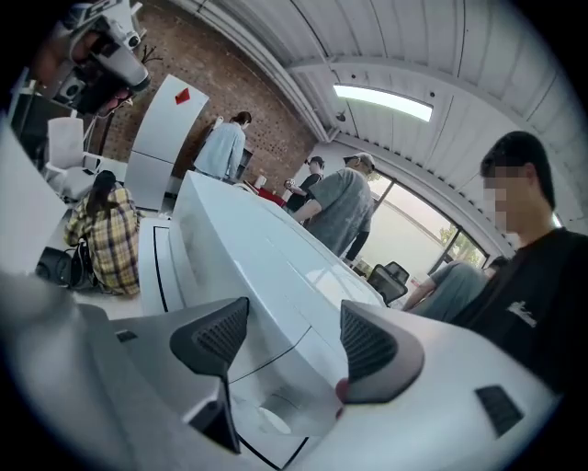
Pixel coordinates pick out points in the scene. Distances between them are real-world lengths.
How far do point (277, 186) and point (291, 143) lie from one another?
106.4 cm

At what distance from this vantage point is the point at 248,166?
8.296ft

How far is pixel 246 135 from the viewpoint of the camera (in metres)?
2.095

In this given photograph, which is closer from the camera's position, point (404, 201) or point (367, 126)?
point (367, 126)

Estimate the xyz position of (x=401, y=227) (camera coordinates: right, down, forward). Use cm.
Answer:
(220.2, -12.0, 244.7)

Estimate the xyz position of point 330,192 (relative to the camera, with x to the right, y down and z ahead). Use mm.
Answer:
(214, -247, 809)

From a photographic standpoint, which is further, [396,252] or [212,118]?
[396,252]

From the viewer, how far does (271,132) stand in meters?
2.345

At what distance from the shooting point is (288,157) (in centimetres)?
301.4

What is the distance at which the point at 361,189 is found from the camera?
819 mm

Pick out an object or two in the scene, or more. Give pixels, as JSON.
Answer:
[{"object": "round knob", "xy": [271, 419]}]

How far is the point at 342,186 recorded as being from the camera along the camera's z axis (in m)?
0.804

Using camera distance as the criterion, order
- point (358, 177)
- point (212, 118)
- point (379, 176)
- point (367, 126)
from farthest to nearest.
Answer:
1. point (379, 176)
2. point (367, 126)
3. point (212, 118)
4. point (358, 177)

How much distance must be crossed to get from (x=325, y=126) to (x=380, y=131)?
1.496 metres

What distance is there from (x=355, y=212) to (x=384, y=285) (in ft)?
4.360

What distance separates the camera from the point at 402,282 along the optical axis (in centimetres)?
143.3

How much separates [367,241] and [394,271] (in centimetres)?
136.8

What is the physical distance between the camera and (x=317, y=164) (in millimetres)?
1875
